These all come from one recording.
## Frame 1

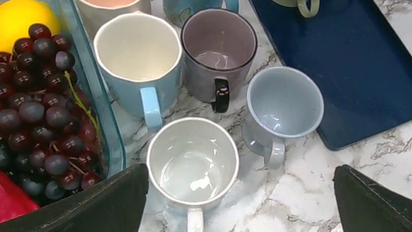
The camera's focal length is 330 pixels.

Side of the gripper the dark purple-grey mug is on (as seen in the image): left
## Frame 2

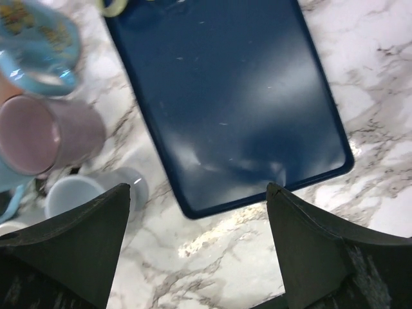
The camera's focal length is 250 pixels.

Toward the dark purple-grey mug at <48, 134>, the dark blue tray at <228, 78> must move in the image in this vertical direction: down.
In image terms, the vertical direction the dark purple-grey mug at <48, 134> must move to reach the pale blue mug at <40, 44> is up.
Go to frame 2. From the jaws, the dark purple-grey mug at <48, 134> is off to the left as seen in the photo.
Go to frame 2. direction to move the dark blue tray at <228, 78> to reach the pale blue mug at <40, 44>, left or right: left
